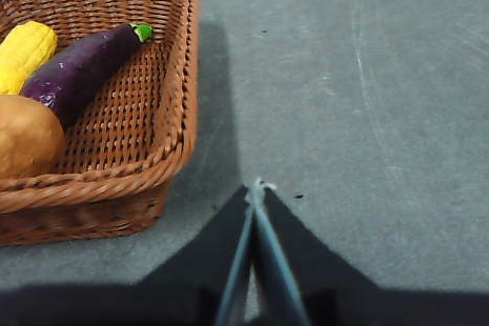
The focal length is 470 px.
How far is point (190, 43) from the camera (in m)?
0.326
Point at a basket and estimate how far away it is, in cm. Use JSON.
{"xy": [130, 141], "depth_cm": 32.9}
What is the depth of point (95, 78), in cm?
35.4
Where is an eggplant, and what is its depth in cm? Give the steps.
Position in the image: (65, 83)
Opposite edges: (69, 46), (106, 79)
Apparent span = √((106 - 69)² + (79 - 46)²) = 50 px
Actual span ≈ 3.6 cm
Distance from the camera = focal length · actual span / apparent span = 470 · 3.6 / 50 = 33.8 cm
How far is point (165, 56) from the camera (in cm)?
42.7
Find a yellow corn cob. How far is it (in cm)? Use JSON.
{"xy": [27, 46], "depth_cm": 37.2}
